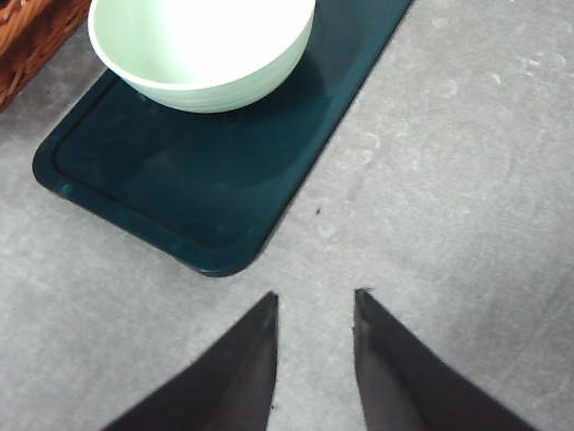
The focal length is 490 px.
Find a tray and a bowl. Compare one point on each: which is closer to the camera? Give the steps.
Tray: at (203, 185), depth ≈ 29.6 cm
Bowl: at (200, 17), depth ≈ 33.3 cm
Compare the depths: 29.6 < 33.3
Closer to the camera: tray
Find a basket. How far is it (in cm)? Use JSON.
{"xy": [39, 17], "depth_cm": 32.3}
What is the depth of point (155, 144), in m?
0.31
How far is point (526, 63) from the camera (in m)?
0.32
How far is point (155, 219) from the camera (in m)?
0.29
